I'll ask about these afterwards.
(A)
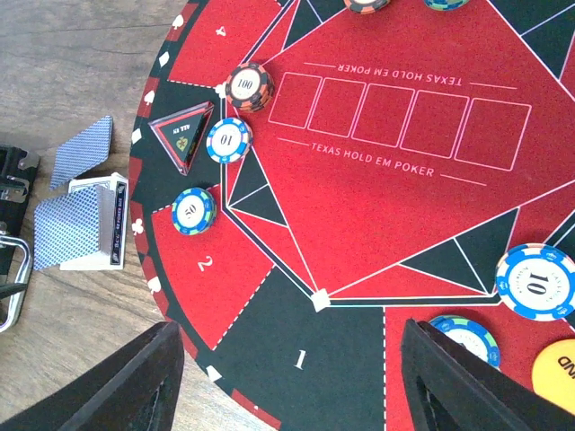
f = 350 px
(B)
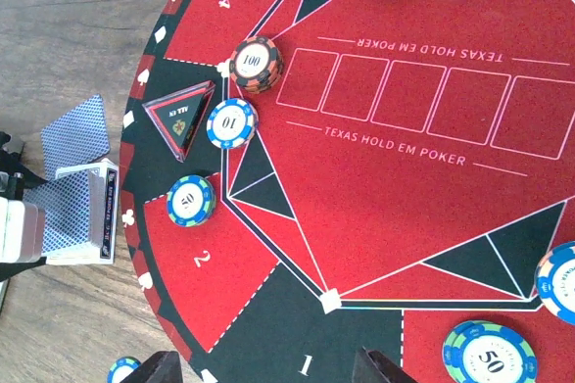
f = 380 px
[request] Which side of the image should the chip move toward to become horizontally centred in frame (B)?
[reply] left
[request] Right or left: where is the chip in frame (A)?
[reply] right
